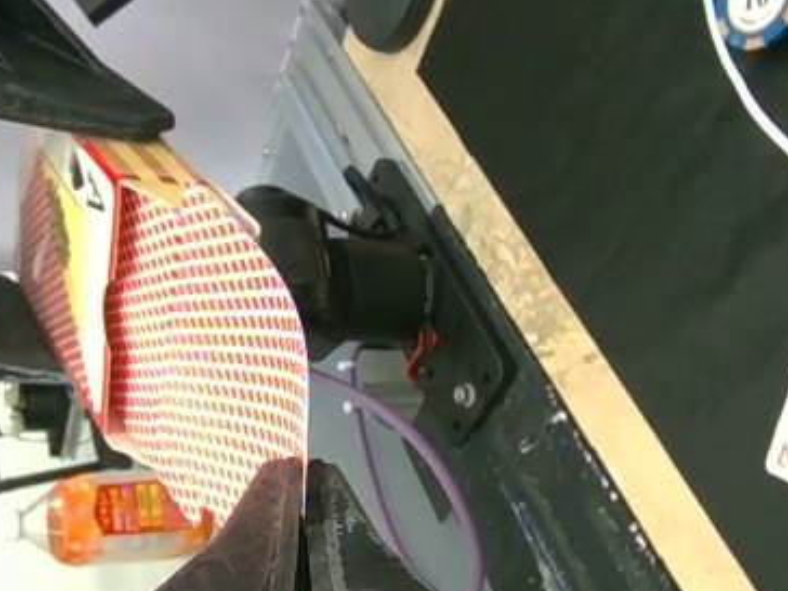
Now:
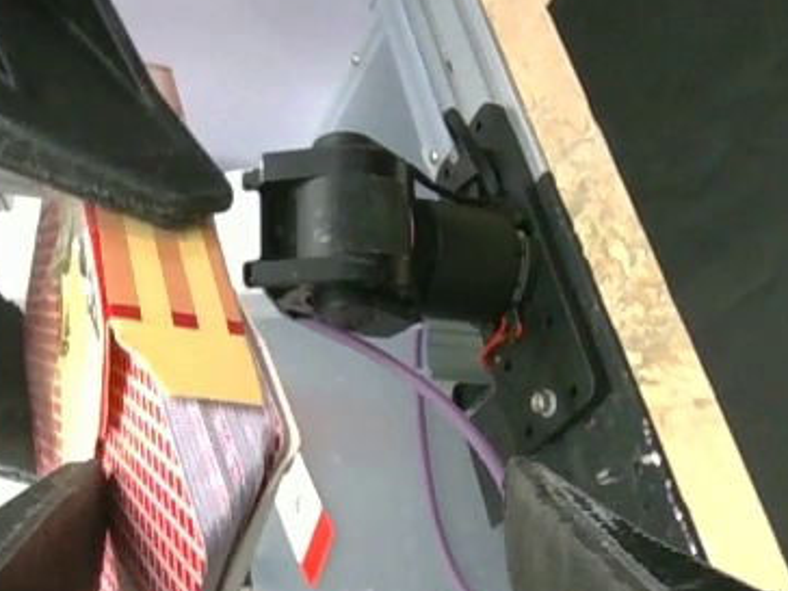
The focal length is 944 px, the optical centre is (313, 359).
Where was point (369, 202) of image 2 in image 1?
[289, 241]
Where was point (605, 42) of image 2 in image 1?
[465, 88]
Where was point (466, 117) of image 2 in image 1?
[364, 173]
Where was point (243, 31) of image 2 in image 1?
hidden
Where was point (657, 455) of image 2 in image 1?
[562, 413]
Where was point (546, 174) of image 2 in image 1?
[437, 206]
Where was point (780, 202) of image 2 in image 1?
[617, 178]
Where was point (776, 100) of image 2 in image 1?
[599, 100]
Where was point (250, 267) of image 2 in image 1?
hidden
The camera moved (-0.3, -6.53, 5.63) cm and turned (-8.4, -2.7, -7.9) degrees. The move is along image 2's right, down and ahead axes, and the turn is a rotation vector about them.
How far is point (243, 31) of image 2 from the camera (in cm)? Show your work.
Match in image 1: hidden, so can't triangulate
Depth by eye ≈ 71.7 cm
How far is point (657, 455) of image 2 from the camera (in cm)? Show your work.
Match in image 1: (562, 413)
Lens distortion: small
Without the rotation = (562, 413) rotated by (8.4, 2.7, 7.9) degrees = (610, 312)
Parallax in y = 312 - 455 = -143 px
Pixels from centre = 312 - 359 = -47 px
Depth = (focal length · move down - pixels from centre · move ahead) / parallax = (944 · (-6.53) - (-47) · 5.63) / (-143) = (-6164.32 - (-264.61)) / (-143) = -5899.71 / (-143) = 41.3 cm
